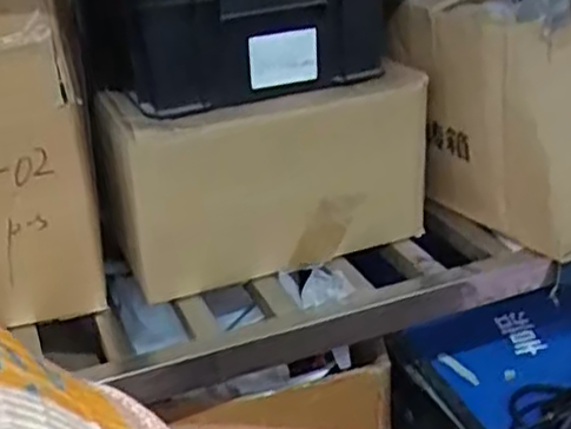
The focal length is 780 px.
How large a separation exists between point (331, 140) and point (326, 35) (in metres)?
0.115

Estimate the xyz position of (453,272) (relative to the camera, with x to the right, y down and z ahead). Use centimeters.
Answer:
(17.5, 6.1, 81.9)

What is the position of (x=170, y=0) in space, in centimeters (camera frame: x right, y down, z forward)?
(-11.1, -20.5, 74.5)

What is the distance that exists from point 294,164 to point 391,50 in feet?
0.694

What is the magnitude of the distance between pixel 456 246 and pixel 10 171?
0.492 m

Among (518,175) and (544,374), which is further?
(544,374)

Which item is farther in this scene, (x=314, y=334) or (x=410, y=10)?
(x=410, y=10)

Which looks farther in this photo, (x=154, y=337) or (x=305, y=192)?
(x=154, y=337)

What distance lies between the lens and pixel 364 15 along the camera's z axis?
0.834 metres

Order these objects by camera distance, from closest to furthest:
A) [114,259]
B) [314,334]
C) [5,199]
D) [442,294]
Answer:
[5,199] → [314,334] → [442,294] → [114,259]

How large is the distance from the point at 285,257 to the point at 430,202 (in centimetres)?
18.2

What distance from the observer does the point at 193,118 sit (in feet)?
2.477

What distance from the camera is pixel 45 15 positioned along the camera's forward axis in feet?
2.117

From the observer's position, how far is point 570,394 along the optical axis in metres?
0.950

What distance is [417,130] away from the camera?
2.680 ft

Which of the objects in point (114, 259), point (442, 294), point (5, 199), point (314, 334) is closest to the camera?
point (5, 199)

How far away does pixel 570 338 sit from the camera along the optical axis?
1.081 metres

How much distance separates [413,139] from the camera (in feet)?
2.691

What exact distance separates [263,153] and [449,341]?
0.456 m

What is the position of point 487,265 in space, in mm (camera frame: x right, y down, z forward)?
(212, 54, 827)

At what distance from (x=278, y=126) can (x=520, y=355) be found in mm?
529

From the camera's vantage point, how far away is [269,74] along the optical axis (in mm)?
781

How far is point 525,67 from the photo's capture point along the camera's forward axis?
77.1 cm
